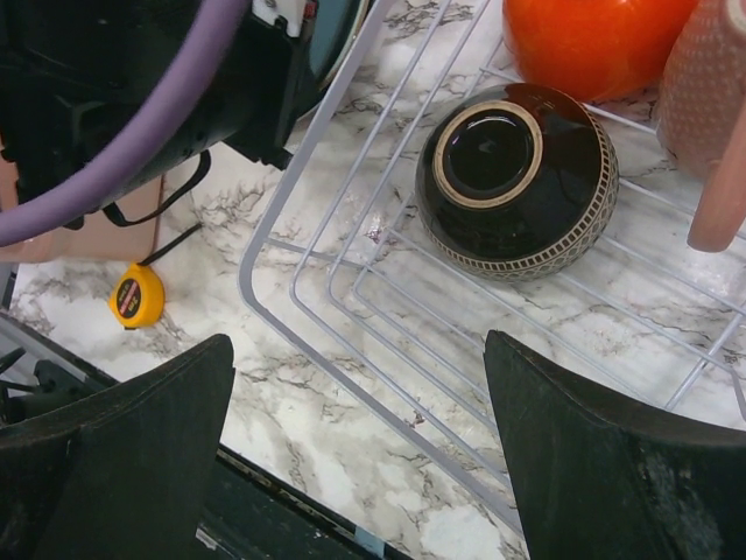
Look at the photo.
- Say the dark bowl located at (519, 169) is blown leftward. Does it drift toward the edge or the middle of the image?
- The middle.
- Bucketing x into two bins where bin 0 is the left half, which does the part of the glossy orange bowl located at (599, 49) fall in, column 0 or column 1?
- Column 1.
